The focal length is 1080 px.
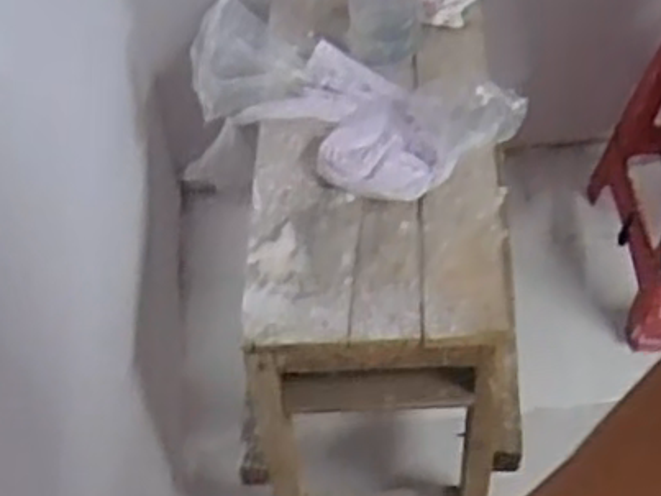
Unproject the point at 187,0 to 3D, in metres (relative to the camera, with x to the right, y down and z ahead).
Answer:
(-0.167, -0.289, 1.263)

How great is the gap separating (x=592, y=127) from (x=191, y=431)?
0.80 metres

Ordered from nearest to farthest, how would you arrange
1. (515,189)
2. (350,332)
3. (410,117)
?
1. (350,332)
2. (410,117)
3. (515,189)

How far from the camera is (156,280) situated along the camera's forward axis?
143.9 centimetres

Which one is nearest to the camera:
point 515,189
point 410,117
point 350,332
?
point 350,332

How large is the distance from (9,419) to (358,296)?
21.85 inches

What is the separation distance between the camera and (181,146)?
4.522 feet

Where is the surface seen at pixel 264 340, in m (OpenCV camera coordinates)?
(-0.064, 0.090, 1.052)

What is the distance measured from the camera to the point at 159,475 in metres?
1.44

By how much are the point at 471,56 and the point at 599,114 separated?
1.588 ft

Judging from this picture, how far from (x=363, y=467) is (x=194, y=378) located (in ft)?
0.87

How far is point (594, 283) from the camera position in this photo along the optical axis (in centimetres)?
167.4

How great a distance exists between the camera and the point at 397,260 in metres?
1.10

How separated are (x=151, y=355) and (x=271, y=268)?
42.1 cm

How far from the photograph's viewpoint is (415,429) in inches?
54.81

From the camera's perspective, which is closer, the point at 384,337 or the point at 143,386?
the point at 384,337

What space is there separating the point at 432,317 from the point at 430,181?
0.16 meters

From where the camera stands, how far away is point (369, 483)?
139.7cm

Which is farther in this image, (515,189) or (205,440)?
(515,189)

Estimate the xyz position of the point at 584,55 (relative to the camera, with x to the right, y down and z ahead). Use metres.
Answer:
(0.388, -0.294, 1.634)

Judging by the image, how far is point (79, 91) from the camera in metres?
1.29

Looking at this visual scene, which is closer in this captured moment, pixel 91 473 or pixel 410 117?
pixel 410 117

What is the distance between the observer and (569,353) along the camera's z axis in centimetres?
167.0
